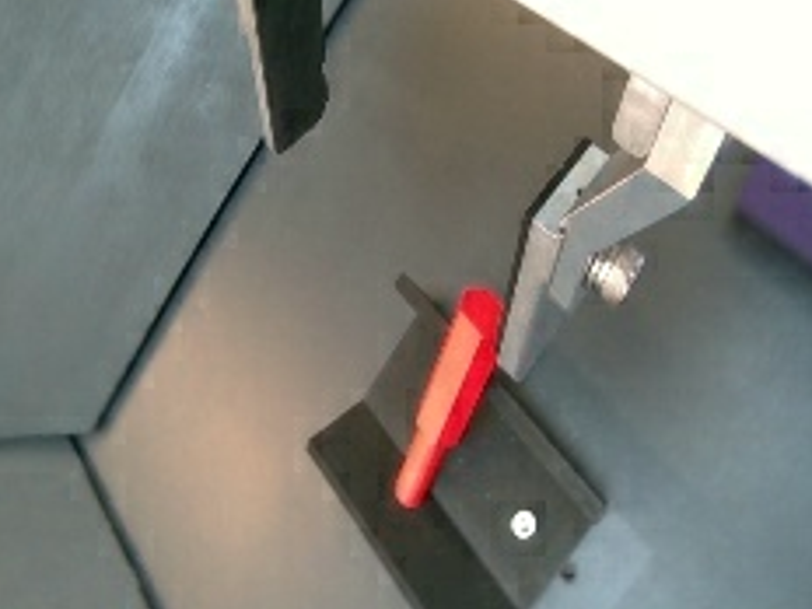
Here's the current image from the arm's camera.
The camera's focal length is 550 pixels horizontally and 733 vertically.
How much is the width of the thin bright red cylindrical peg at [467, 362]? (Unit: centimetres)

around 2.0 centimetres

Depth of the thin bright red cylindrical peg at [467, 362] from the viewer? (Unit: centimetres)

around 21.7 centimetres

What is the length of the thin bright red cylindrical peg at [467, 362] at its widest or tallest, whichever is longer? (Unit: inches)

around 3.9 inches

